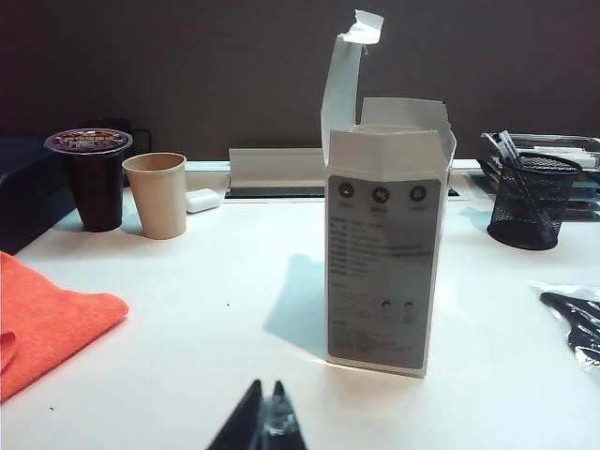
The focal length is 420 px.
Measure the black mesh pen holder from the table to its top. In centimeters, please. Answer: Approximately 9.5 centimeters
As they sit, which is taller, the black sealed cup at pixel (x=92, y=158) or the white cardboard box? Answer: The white cardboard box
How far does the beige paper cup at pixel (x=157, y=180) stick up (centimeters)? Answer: Approximately 9.2 centimeters
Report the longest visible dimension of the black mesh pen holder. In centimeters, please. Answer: Approximately 12.5 centimeters
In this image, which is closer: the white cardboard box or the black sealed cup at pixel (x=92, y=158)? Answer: The white cardboard box
